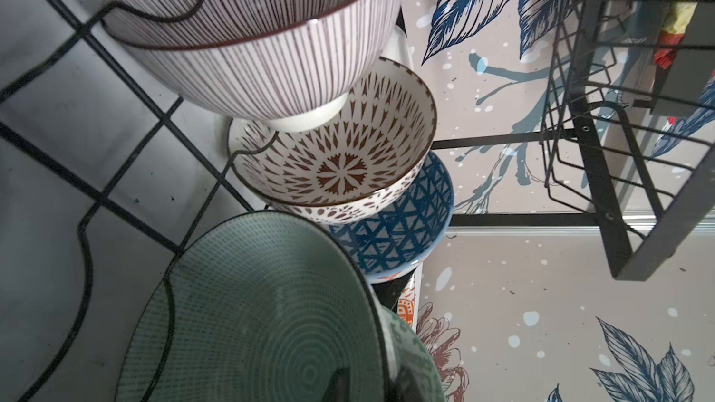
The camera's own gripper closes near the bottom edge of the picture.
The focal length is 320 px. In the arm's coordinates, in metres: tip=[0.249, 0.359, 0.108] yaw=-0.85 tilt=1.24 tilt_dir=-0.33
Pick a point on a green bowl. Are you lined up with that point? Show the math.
Green bowl: at (252, 340)
Going straight down, the gripper lands at: (162, 341)
Error right in the picture ≈ 0.018 m
Error up in the picture ≈ -0.002 m
Picture right, in the arm's axes = (cos(yaw), sin(yaw)) = (cos(-0.85), sin(-0.85)) = (0.660, -0.751)
Picture up, in the arm's axes = (-sin(yaw), cos(yaw)) = (0.751, 0.660)
Move = error right × picture right + error up × picture up = 0.018 × (0.660, -0.751) + (-0.002) × (0.751, 0.660) = (0.010, -0.015) m
Goal = tip + move = (0.249, 0.359) + (0.010, -0.015) = (0.259, 0.344) m
Length of the move = √(0.010² + (-0.015)²) = 0.018 m
Lined up (within 0.02 m)? 0.018 < 0.02, so yes
